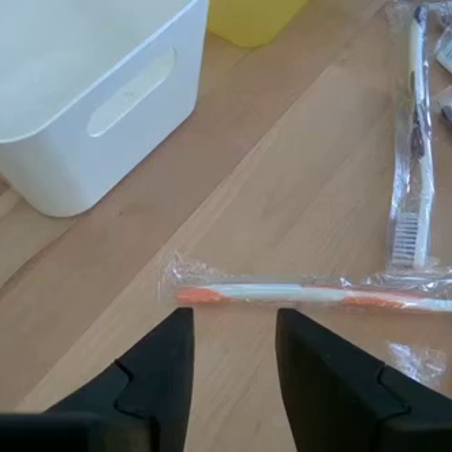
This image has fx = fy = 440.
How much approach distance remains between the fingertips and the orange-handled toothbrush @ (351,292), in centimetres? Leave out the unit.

9.9

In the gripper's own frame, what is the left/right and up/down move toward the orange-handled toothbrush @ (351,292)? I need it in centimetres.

6.7 right, then 3.8 down

